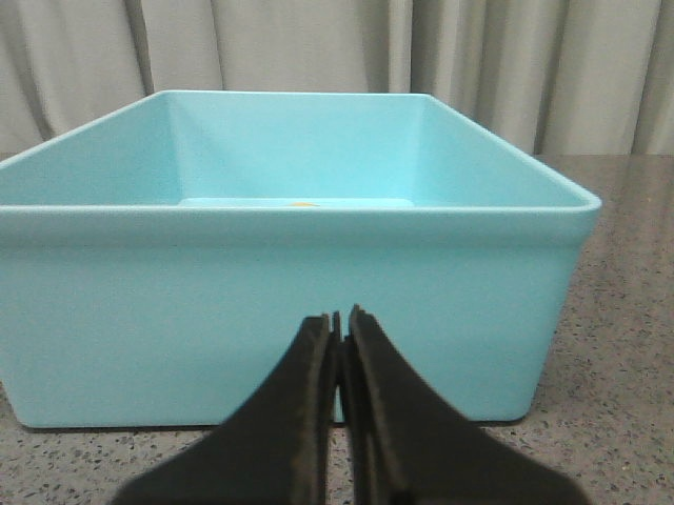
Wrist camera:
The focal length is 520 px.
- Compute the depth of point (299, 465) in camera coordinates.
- 6.2 centimetres.
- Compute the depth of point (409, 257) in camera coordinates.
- 18.4 centimetres.
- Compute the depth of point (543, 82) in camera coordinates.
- 68.5 centimetres.
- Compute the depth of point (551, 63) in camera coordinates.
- 68.5 centimetres.
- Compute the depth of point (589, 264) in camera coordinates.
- 37.5 centimetres.
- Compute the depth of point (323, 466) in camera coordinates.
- 8.0 centimetres.
